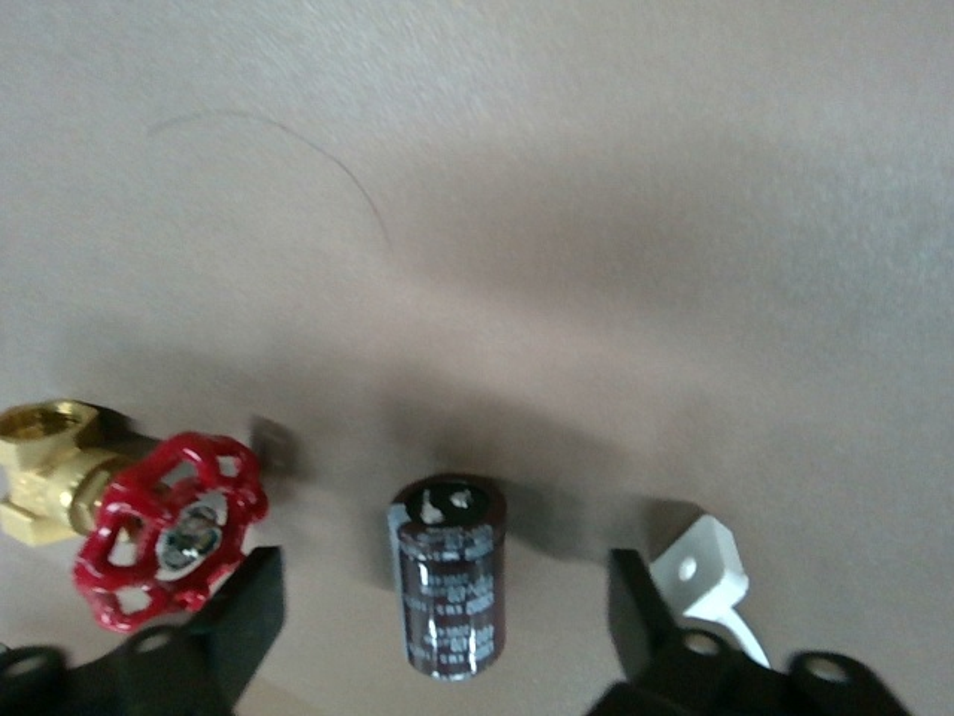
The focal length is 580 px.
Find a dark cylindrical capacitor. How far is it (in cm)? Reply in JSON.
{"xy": [444, 518], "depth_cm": 14.2}
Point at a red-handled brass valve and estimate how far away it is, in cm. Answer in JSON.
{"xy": [184, 528], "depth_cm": 14.0}
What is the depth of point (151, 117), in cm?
13.8
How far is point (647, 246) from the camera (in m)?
0.13
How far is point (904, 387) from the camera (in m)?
0.14
